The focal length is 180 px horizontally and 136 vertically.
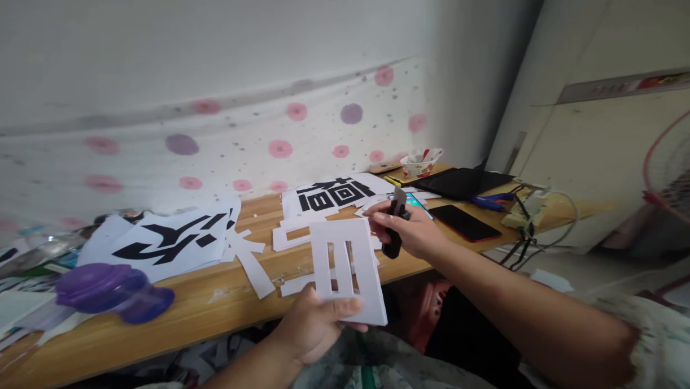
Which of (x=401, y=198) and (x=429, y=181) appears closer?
(x=401, y=198)

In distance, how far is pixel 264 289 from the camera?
339 mm

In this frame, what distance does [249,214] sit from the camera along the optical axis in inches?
24.75

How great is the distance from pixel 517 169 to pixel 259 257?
105.9cm

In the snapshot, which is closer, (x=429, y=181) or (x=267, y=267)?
(x=267, y=267)

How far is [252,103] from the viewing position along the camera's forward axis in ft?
1.762

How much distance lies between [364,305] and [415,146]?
0.837 metres

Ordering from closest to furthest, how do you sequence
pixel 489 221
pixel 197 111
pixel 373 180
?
pixel 489 221 → pixel 197 111 → pixel 373 180

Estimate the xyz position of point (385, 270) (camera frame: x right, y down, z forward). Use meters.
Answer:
(0.078, 0.197, 0.357)

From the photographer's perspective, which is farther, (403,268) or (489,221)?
(489,221)

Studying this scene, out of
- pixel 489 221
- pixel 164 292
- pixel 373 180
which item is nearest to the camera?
pixel 164 292

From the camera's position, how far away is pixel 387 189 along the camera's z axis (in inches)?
24.79

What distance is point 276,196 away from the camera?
2.421 feet

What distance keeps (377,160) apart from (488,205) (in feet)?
1.609

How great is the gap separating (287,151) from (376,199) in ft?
1.371

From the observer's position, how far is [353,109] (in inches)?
26.37

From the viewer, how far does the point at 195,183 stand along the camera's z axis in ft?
2.099

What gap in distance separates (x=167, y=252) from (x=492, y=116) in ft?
4.851

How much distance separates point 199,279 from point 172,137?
21.56 inches

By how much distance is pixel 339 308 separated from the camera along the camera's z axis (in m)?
0.187

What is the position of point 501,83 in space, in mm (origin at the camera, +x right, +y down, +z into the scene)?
(685, -647, 824)

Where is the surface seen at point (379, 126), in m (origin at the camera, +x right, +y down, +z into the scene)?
(0.142, -0.375, 0.748)

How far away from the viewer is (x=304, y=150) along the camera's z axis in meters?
0.703
